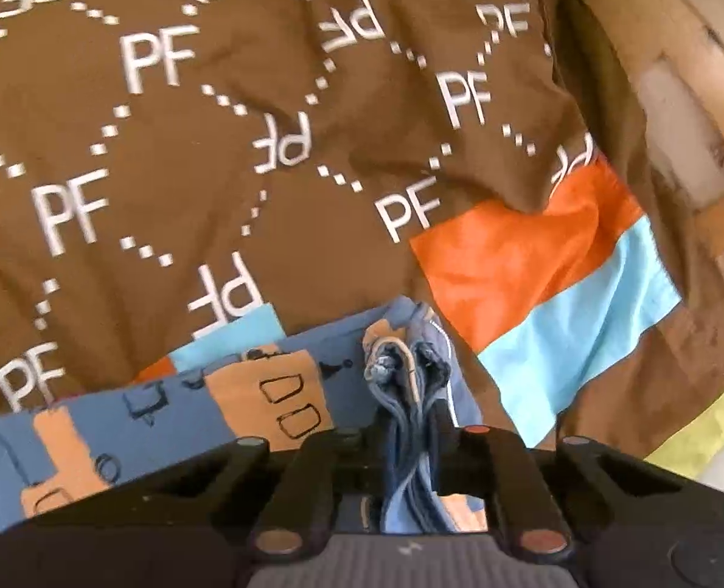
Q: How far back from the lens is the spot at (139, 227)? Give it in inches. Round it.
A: 6
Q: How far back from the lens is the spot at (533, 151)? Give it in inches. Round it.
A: 8
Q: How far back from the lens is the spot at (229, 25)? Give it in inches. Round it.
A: 7
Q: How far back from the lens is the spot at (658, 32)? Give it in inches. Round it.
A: 12
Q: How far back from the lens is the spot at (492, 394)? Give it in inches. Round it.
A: 8
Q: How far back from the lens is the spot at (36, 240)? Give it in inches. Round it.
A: 5
